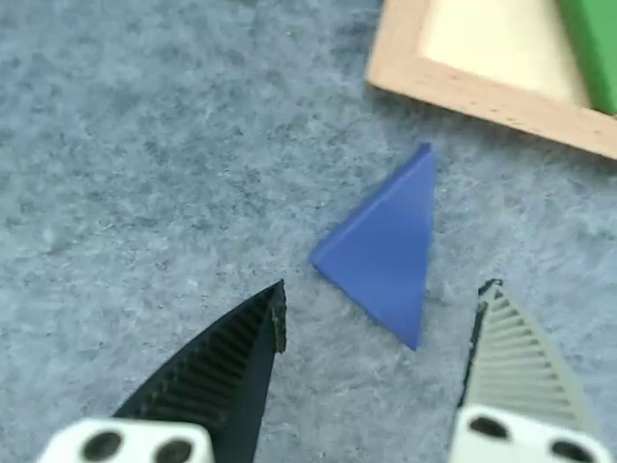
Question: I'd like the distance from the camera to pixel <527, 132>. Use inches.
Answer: 4.7

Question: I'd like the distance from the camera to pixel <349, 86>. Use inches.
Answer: 4.6

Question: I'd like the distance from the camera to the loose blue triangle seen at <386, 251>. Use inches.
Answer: 5.0

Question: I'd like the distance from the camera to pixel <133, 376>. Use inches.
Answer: 6.1

